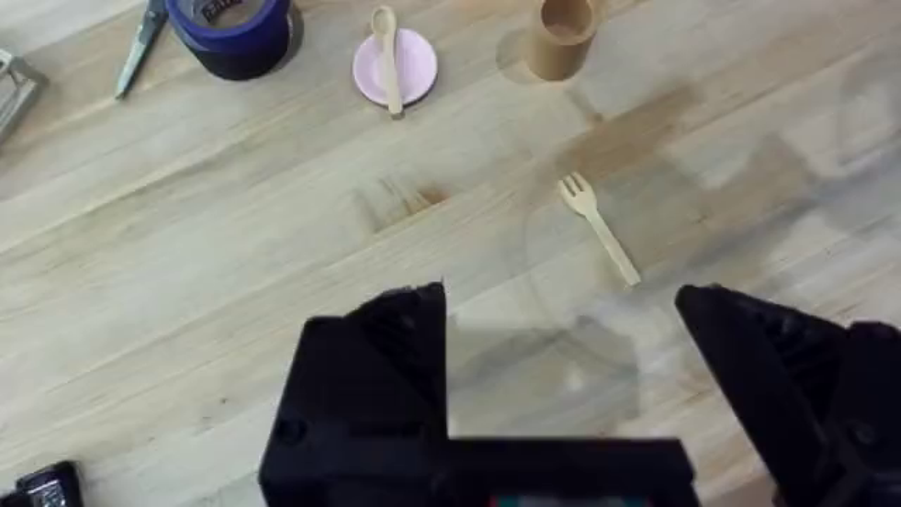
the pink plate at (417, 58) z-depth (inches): 19.1
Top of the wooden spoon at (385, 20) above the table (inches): 0.7
